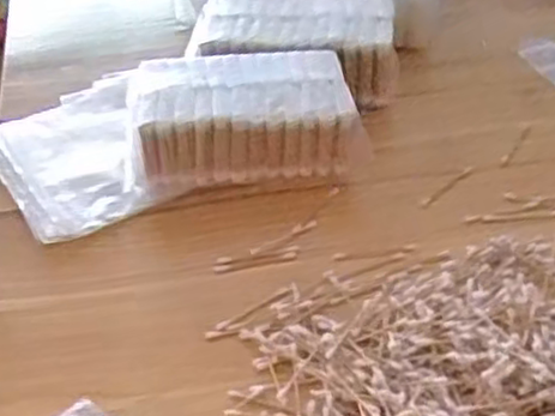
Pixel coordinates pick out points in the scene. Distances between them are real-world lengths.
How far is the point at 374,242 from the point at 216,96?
0.630ft

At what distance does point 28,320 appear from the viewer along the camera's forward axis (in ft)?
2.09

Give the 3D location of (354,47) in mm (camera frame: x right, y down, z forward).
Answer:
(73, -152, 784)

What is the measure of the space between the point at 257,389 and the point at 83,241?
219 millimetres

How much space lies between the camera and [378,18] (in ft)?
2.69

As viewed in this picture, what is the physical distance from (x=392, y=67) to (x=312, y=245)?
0.22 metres

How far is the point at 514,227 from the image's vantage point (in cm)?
67.6

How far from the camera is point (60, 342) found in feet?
2.07

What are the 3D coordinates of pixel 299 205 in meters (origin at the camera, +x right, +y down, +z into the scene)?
(0.019, -0.002, 0.718)

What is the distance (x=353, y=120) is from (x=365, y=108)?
4.56 inches

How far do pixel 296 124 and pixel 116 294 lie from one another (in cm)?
21.0

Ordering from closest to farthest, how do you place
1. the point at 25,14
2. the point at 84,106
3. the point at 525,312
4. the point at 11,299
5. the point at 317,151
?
the point at 525,312, the point at 11,299, the point at 317,151, the point at 84,106, the point at 25,14

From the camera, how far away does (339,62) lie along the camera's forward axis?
2.504 ft

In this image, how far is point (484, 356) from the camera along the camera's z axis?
0.55m

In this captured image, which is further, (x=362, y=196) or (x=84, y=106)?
(x=84, y=106)

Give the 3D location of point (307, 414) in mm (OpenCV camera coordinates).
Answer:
(20, 140, 561)

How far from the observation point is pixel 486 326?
0.57 metres

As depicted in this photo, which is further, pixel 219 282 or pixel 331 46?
pixel 331 46

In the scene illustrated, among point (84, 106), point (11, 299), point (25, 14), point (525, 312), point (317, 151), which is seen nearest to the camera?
point (525, 312)

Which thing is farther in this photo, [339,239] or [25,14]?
[25,14]

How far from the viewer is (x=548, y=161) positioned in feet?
2.49

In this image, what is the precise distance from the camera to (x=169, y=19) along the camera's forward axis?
3.286 ft

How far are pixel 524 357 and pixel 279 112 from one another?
11.51 inches
